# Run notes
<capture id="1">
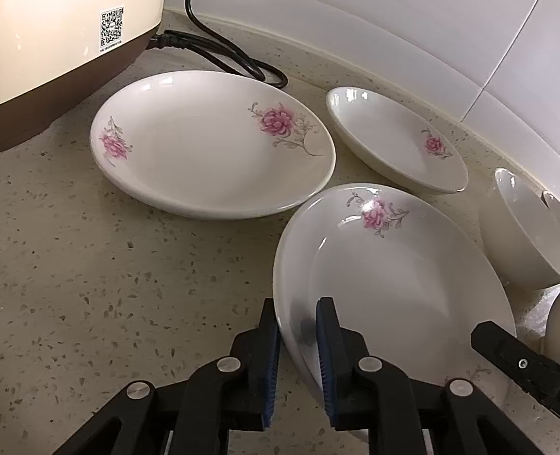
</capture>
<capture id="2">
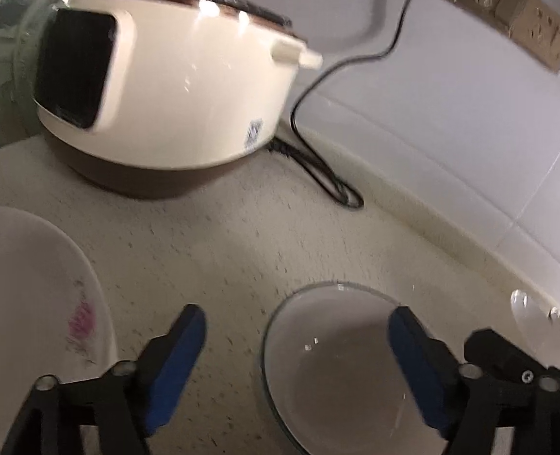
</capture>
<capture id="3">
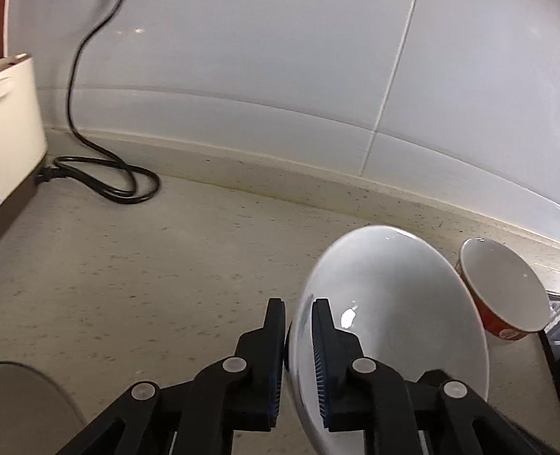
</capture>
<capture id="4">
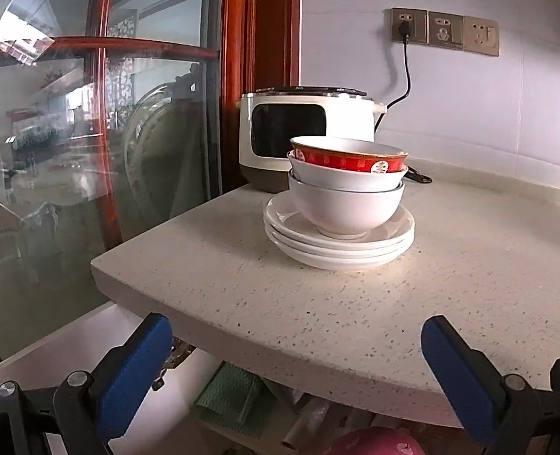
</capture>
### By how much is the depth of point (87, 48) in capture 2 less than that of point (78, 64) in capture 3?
12.5 cm

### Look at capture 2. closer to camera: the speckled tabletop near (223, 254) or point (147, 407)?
point (147, 407)

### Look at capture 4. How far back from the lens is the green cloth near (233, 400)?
43.0 cm

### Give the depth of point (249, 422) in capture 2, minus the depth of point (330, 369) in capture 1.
5.7 cm

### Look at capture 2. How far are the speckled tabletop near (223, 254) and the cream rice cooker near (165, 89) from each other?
12.5 cm

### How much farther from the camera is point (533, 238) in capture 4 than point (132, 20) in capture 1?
15.6 cm

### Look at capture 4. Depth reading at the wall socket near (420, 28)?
49.8 cm

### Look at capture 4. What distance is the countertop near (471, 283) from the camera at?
23.8 cm

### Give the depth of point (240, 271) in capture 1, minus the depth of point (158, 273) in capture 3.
-8.1 cm

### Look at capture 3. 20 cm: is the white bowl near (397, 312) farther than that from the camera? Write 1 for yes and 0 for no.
0

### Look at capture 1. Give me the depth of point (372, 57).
27.8 cm

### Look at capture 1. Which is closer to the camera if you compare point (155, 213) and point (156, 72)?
point (155, 213)

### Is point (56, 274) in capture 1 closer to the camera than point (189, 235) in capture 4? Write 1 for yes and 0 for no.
1

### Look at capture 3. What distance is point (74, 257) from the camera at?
21.5 cm

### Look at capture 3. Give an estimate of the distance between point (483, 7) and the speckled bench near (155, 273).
37.6 cm

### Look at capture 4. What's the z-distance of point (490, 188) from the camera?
54.5 cm

